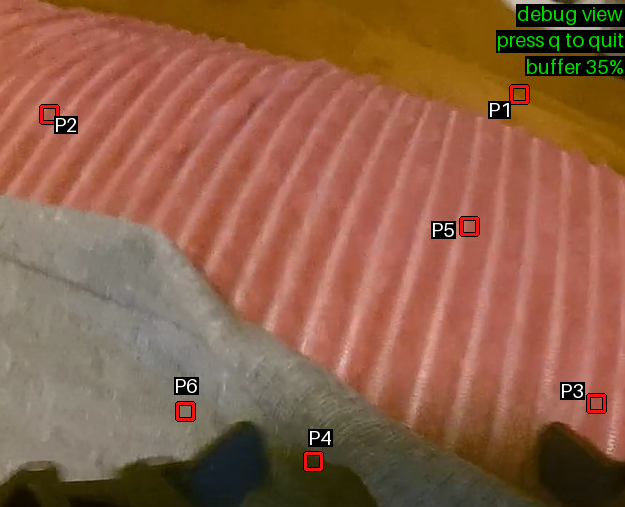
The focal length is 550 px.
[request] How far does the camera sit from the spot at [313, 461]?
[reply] 0.127 m
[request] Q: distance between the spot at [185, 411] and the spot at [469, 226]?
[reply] 0.101 m
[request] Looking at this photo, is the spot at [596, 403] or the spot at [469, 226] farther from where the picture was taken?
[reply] the spot at [469, 226]
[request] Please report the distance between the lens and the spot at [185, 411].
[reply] 0.134 m
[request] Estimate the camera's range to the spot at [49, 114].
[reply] 0.184 m
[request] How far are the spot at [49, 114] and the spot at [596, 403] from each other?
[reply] 0.208 m
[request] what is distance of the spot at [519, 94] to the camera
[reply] 0.878 m
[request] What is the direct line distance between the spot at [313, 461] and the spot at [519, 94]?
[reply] 0.894 m
